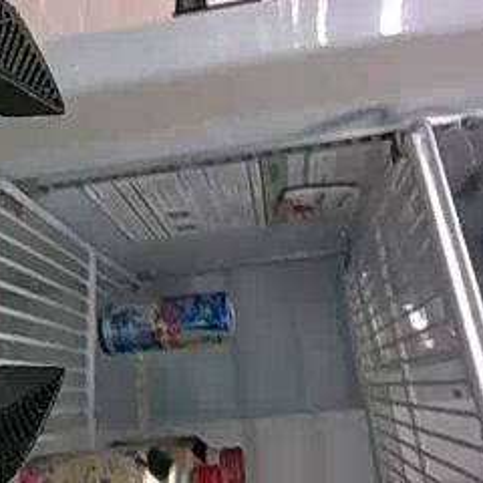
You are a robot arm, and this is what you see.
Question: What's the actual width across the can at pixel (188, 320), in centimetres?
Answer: around 4.9 cm

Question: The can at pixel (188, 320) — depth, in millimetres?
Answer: around 419 mm

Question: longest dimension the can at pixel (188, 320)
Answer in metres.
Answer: around 0.132 m

